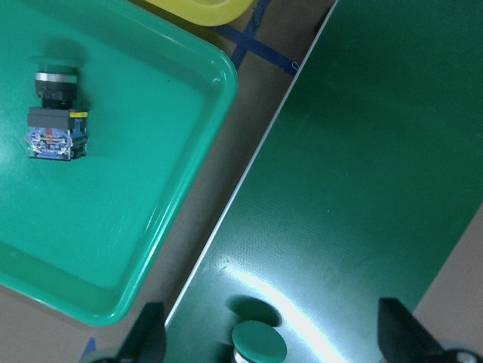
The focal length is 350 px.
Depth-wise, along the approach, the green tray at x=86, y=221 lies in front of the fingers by 0.149m.
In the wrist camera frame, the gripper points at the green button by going down.
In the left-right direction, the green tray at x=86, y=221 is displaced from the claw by 0.150m to the left.
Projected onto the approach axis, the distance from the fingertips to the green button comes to 0.065m.
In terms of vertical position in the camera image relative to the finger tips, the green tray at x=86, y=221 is further up.
